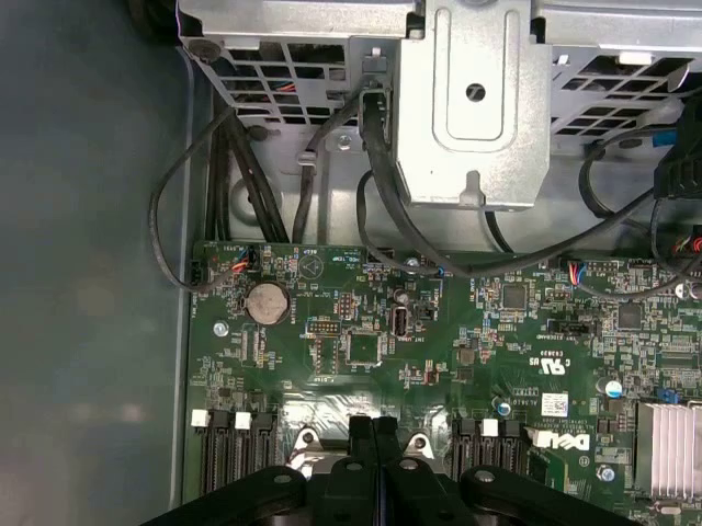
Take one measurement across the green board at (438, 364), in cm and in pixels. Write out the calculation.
Actual size ≈ 23.3 cm
Opposite edges: (191, 323), (651, 400)
Size in the image = sqrt((651 - 191)^2 + (400 - 323)^2) = 466 px
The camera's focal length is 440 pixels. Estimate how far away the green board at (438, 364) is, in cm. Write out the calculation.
Depth = focal length * actual size / size in the image = 440 * 23.3 / 466 = 22.0 cm
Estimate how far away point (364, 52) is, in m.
0.149
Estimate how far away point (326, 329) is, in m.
0.218
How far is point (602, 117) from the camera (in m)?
0.198
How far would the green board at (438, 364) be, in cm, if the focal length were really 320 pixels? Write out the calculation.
Depth = focal length * actual size / size in the image = 320 * 23.3 / 466 = 16.0 cm
